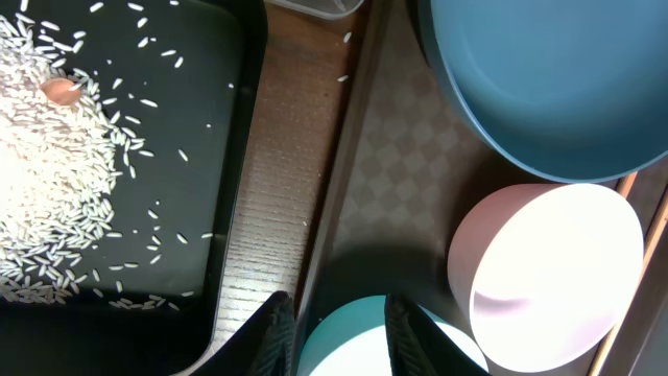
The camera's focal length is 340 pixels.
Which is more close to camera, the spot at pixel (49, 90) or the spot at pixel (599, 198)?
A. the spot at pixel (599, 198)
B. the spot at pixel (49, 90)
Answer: B.
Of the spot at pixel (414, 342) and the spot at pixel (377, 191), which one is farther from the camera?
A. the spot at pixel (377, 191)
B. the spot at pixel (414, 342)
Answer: A.
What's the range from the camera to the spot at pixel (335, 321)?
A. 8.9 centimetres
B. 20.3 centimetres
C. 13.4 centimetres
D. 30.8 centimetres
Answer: B.
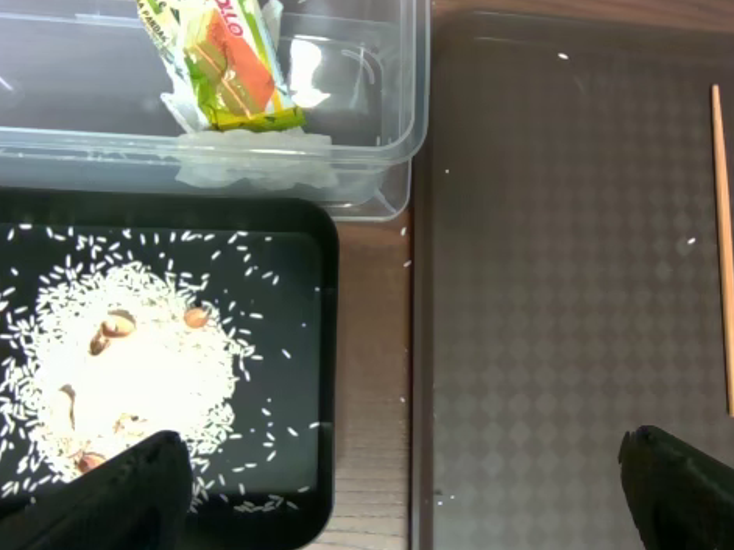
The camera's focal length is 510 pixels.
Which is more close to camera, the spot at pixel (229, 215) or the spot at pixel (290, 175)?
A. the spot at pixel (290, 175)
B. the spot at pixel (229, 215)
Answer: A.
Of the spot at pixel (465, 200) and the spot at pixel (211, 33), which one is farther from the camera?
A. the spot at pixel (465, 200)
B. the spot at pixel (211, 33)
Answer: A.
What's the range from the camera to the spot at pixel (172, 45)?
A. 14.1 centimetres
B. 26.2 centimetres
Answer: B.
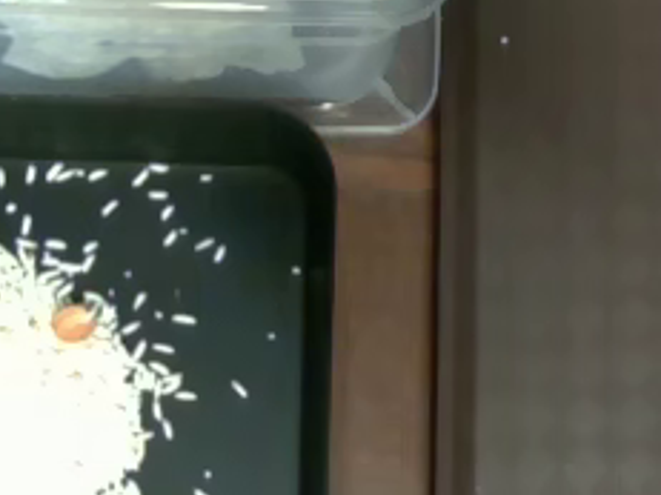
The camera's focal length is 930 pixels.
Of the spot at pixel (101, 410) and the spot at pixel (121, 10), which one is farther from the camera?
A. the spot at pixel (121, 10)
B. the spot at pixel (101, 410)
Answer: B.
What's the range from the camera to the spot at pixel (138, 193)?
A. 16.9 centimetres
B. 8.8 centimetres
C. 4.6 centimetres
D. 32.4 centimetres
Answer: D.
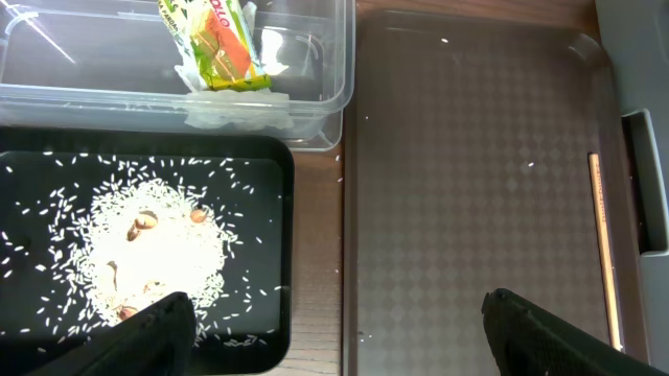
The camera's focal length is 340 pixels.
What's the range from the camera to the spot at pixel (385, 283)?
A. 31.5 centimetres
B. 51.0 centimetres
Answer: A.
